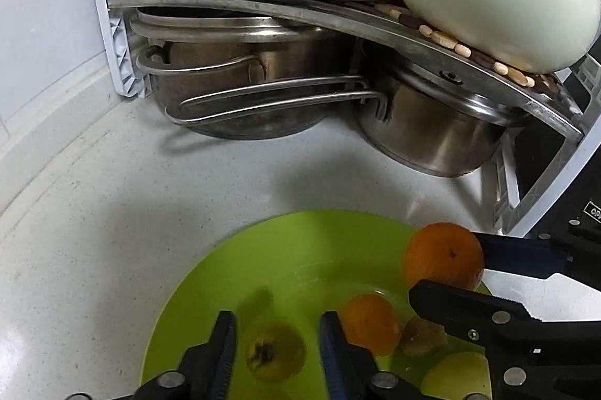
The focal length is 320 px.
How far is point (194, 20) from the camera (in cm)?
16.7
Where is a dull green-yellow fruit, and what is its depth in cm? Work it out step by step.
Position in the image: (276, 352)
Edge pixels: (248, 367), (301, 338)
Size in the image = sqrt((301 - 248)^2 + (367 - 338)^2) = 60 px
Physical size: about 2.9 cm
Distance from the camera = focal length * physical size / size in the image = 320 * 2.9 / 60 = 15.5 cm
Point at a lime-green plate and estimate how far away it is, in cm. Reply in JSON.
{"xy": [294, 267], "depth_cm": 19.1}
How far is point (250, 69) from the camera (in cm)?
19.8
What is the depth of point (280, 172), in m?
0.250
